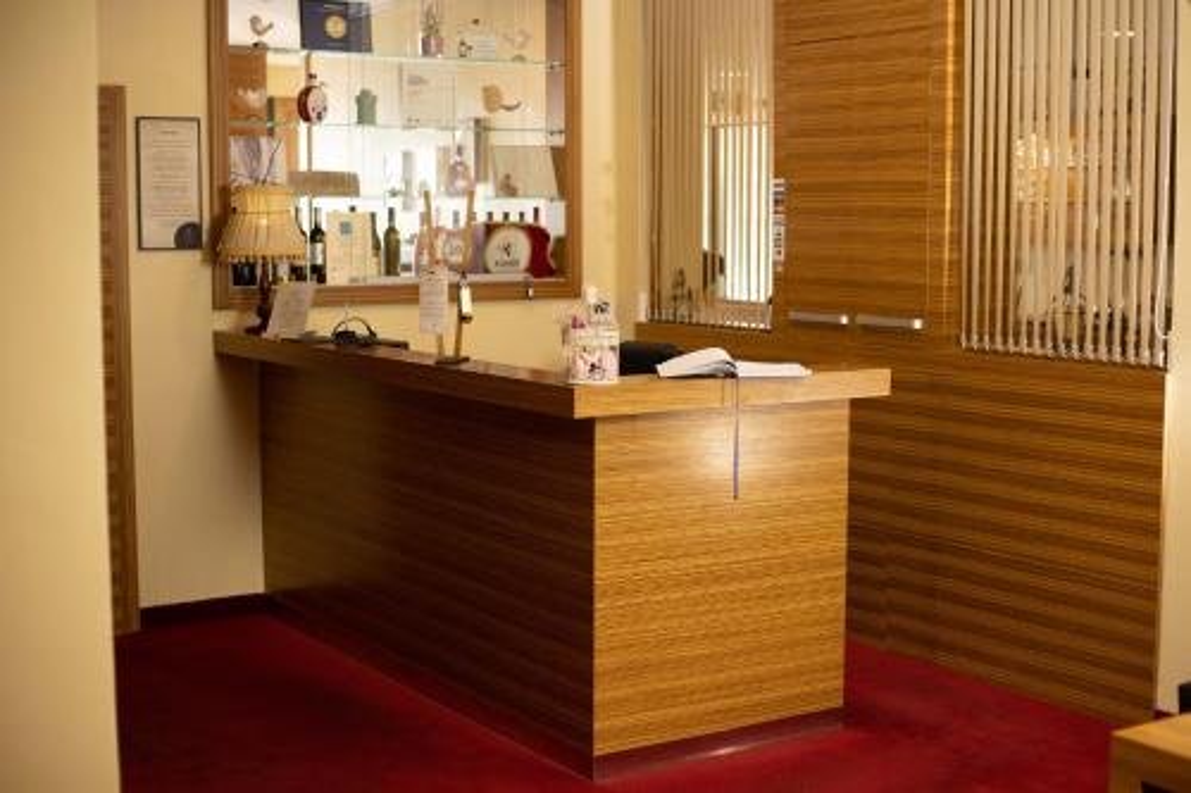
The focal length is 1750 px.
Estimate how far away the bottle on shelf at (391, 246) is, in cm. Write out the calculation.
Opposite edges: (391, 207), (391, 276)
Actual size ≈ 28.2 cm
Size in the image = 276 - 207 = 69 px
Depth = focal length * actual size / size in the image = 1750 * 28.2 / 69 = 715.2 cm
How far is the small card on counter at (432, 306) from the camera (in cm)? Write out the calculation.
Opposite edges: (436, 266), (434, 336)
Actual size ≈ 22.1 cm
Size in the image = sqrt((436 - 434)^2 + (336 - 266)^2) = 70 px
Depth = focal length * actual size / size in the image = 1750 * 22.1 / 70 = 552.5 cm
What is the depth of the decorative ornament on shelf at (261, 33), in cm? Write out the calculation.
Opposite edges: (260, 14), (260, 49)
Actual size ≈ 13.4 cm
Size in the image = 49 - 14 = 35 px
Depth = focal length * actual size / size in the image = 1750 * 13.4 / 35 = 670.0 cm
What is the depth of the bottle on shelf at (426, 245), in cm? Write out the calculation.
Opposite edges: (426, 211), (425, 270)
Actual size ≈ 24.3 cm
Size in the image = sqrt((426 - 425)^2 + (270 - 211)^2) = 59 px
Depth = focal length * actual size / size in the image = 1750 * 24.3 / 59 = 720.8 cm
